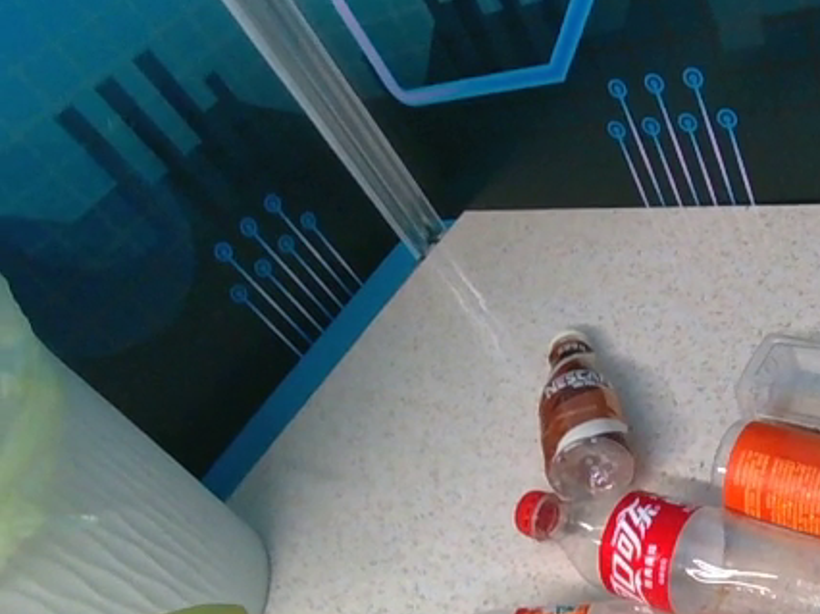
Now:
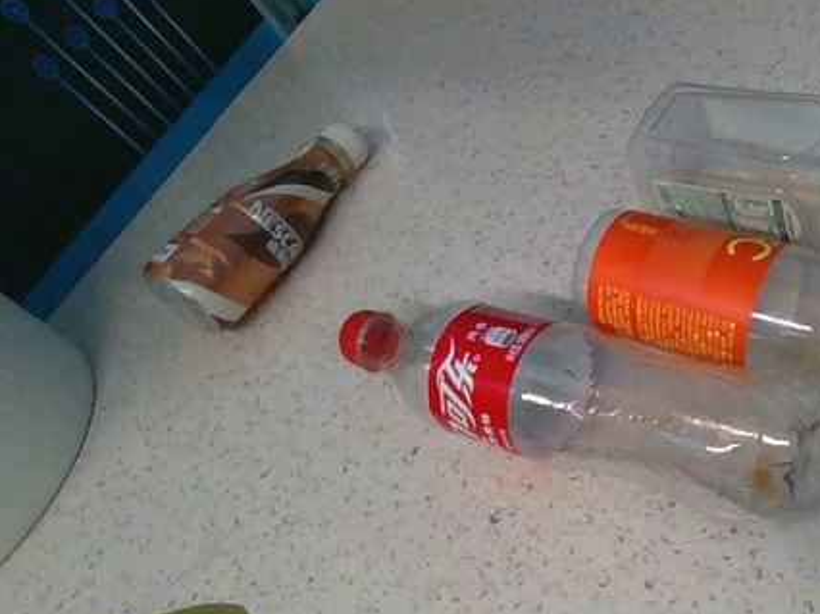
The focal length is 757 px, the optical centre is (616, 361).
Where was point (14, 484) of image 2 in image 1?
out of view
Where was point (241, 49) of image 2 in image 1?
[381, 265]
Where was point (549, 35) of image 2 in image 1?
[652, 270]
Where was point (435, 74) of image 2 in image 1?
[556, 299]
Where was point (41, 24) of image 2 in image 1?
[239, 260]
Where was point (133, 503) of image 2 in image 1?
out of view
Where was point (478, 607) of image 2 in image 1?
out of view
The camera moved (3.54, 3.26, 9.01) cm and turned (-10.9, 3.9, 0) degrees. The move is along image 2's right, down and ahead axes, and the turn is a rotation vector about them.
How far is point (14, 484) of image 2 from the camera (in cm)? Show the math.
Same point in image 1: out of view, so can't triangulate
Depth ≈ 43.3 cm
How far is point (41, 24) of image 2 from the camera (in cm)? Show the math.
Same point in image 1: (239, 260)
Lens distortion: too large to triangulate
Depth ≈ 59.8 cm
